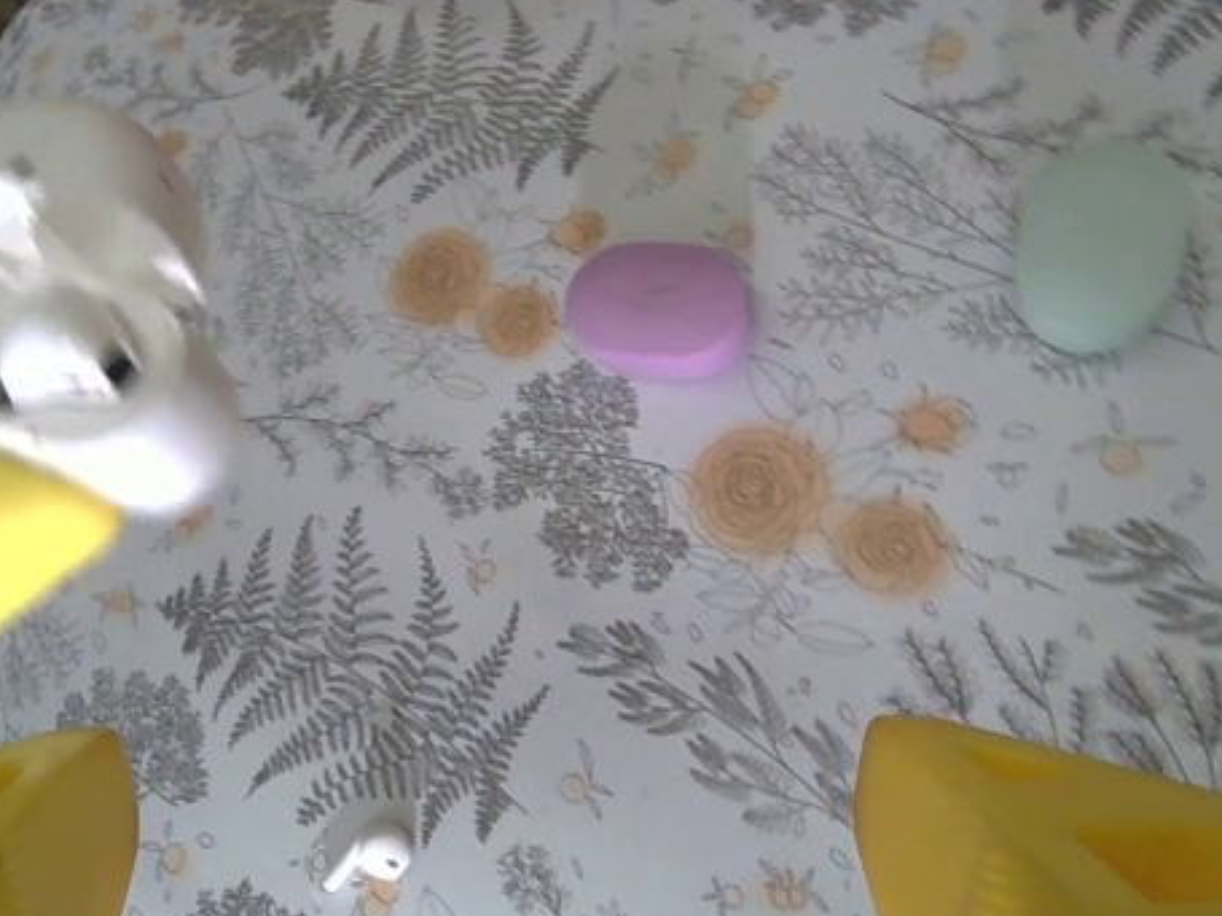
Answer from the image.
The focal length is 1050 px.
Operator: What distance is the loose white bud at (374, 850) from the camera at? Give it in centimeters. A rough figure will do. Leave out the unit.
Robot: 32
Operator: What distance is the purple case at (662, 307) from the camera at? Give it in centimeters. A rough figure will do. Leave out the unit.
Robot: 33
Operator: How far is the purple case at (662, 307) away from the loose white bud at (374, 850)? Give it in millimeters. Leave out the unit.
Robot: 188
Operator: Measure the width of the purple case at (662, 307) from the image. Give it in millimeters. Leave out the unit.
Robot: 60
